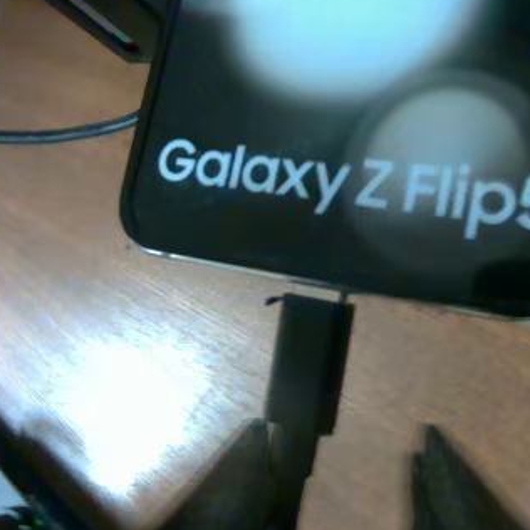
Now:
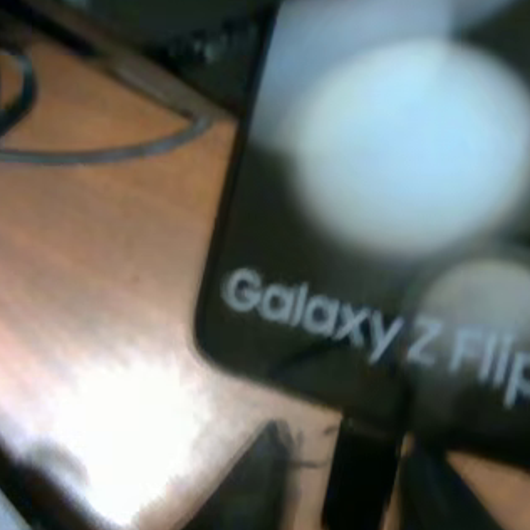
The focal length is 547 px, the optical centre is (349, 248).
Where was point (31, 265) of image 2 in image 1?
[21, 234]
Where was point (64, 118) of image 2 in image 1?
[50, 80]
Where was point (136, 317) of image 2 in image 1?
[129, 286]
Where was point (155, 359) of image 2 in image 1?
[150, 328]
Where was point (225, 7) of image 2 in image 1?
moved
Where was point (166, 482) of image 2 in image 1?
[162, 453]
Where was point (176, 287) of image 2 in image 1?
hidden
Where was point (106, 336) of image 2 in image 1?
[99, 305]
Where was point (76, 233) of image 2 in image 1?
[65, 201]
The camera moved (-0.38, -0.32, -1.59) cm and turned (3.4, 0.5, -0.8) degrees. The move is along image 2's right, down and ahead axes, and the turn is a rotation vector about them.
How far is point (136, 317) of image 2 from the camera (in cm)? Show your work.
Match in image 1: (129, 286)
Lens distortion: small
Without the rotation = (129, 286) rotated by (-3.4, -0.5, 0.8) degrees = (121, 316)
Disparity in x = 121 − 136 = -15 px
Pixels from centre = 121 − 349 = -228 px
Depth = (focal length × move right − pixels from centre × move ahead) ÷ disparity = (547 × (-0.38) − (-228) × (-1.59)) ÷ (-15) = (-207.86 − 362.52) ÷ (-15) = -570.38 ÷ (-15) = 38.0 cm
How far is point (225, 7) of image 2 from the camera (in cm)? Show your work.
Match in image 1: it moved, so can't triangulate
Depth by eye ≈ 9.7 cm
